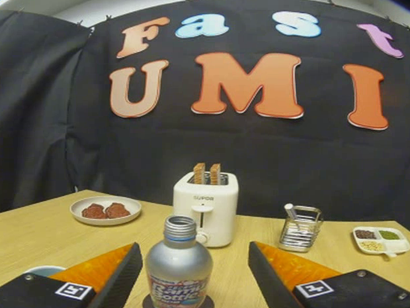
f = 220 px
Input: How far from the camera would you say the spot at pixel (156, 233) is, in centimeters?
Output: ~50.1 cm
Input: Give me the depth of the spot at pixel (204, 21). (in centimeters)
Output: ~72.8 cm
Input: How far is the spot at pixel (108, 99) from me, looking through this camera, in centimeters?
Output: ~90.1 cm
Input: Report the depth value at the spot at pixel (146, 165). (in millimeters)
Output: ~868 mm
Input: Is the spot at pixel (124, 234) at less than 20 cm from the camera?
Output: No
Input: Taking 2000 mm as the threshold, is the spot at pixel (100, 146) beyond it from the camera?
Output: No
